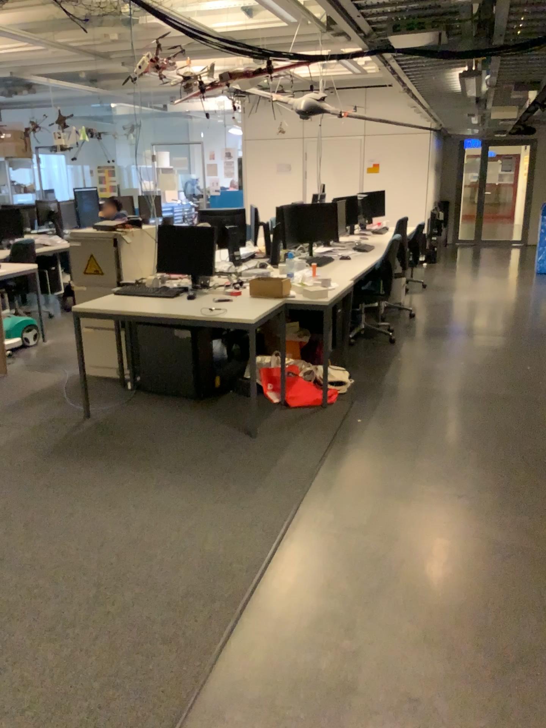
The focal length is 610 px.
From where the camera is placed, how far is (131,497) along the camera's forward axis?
2.95 metres

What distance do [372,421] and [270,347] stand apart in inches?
33.4

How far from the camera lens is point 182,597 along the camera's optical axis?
224cm

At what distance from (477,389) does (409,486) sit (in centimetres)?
158

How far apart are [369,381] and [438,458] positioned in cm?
132

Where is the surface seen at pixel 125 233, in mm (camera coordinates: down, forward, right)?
(-917, 4555, -1096)

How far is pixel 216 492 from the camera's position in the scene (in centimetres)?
300

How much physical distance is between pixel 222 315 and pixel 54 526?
154cm

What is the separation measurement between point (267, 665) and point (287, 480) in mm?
1237

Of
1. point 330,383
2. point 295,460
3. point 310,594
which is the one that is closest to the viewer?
point 310,594

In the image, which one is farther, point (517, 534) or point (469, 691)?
point (517, 534)

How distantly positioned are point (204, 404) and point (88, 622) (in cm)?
213

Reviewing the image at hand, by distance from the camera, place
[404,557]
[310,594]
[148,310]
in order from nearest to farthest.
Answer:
[310,594], [404,557], [148,310]

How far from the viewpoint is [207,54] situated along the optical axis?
11.9ft

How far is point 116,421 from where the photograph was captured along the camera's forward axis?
153 inches

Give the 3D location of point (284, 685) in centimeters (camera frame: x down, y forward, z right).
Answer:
(100, 185, 4)

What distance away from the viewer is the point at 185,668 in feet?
6.31

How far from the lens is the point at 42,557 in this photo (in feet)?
8.14

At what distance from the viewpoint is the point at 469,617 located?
213 cm

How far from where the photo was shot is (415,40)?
2945 mm

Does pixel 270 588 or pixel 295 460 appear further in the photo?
pixel 295 460

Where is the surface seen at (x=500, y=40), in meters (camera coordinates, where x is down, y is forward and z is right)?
(-1.59, 3.07, 1.15)
